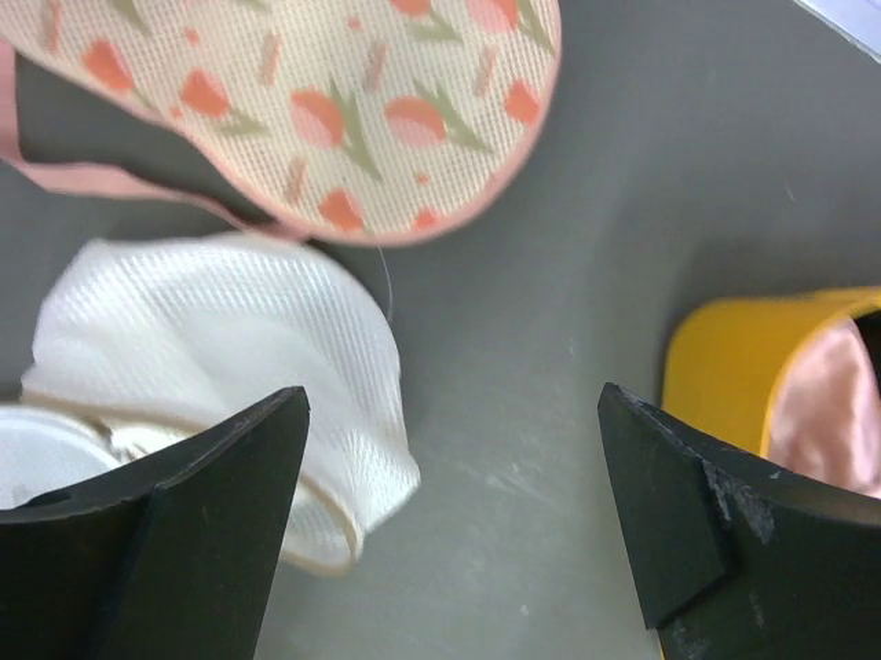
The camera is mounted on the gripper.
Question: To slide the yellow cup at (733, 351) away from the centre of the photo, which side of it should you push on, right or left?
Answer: left

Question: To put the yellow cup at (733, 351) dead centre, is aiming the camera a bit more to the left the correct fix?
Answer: no

